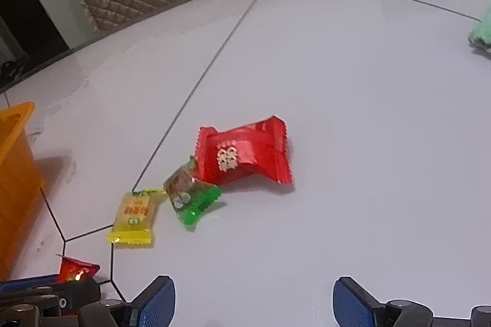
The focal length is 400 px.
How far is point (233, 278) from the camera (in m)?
0.217
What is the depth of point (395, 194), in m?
0.220
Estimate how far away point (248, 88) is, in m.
0.320
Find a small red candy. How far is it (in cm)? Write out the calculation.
Pixel: (253, 149)
Opposite edges: (196, 160), (286, 149)
Span in the image = sqrt((286 - 196)^2 + (160 - 149)^2) = 91 px
True span ≈ 5.9 cm
Distance from the camera = focal length * true span / span in the image = 400 * 5.9 / 91 = 25.9 cm
